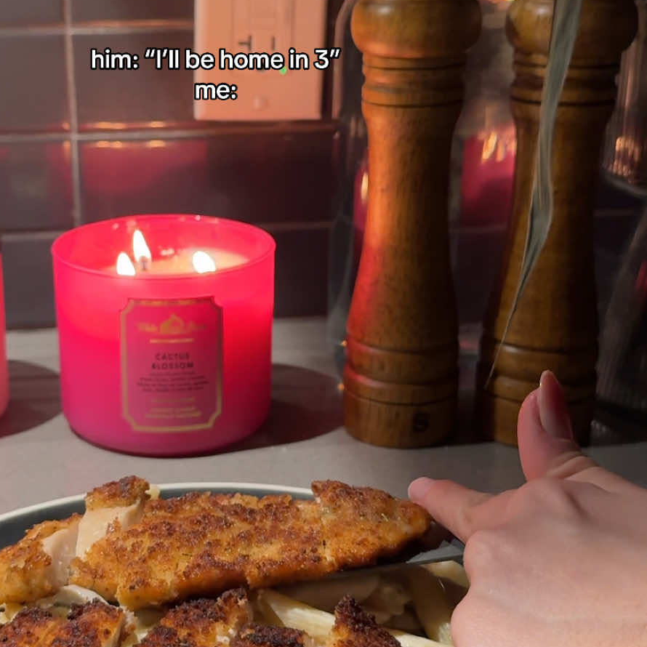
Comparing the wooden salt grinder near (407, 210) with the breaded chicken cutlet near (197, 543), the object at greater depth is the wooden salt grinder.
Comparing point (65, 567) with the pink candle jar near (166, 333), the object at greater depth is the pink candle jar near (166, 333).
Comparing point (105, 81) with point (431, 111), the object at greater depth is point (105, 81).
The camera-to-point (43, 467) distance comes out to 77.0 cm.
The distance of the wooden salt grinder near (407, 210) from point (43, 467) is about 19.4 cm.
